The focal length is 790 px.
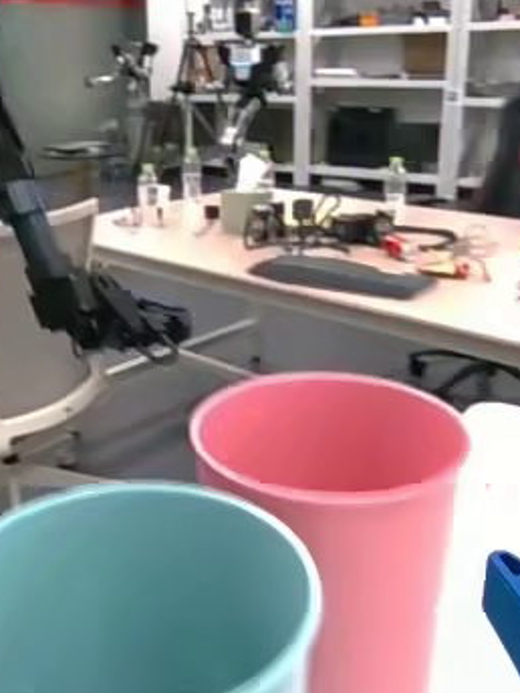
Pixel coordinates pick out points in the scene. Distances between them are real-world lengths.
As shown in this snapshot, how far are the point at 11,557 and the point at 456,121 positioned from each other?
23.450ft

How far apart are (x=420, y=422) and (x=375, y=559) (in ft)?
0.422

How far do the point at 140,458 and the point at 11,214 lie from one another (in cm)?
205.7

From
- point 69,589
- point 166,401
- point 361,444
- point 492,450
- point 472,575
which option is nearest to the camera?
point 69,589

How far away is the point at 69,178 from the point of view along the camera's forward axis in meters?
6.963

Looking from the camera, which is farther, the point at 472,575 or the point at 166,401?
the point at 166,401

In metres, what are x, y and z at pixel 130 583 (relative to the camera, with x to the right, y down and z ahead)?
(-0.068, 0.124, 0.409)

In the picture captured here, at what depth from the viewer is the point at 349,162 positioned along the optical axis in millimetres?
7695

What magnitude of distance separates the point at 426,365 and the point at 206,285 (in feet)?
5.291

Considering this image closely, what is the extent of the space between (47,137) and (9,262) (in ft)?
20.345

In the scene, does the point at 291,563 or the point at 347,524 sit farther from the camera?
the point at 347,524

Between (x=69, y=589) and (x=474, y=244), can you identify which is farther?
(x=474, y=244)

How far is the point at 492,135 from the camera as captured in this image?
7.073 meters

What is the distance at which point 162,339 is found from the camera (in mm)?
764

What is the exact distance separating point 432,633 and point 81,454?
2259mm

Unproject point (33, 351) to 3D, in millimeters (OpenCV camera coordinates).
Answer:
(-569, 13, 1945)

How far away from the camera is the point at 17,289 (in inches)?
72.29

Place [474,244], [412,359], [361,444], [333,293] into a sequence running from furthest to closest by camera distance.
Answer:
[412,359] → [474,244] → [333,293] → [361,444]

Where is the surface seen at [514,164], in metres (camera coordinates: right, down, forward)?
(0.959, -0.690, 3.089)

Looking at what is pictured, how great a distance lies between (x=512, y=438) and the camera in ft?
3.120

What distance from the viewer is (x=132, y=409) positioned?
2968mm

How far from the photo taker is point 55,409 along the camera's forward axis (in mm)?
2034

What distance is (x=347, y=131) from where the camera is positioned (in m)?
7.625
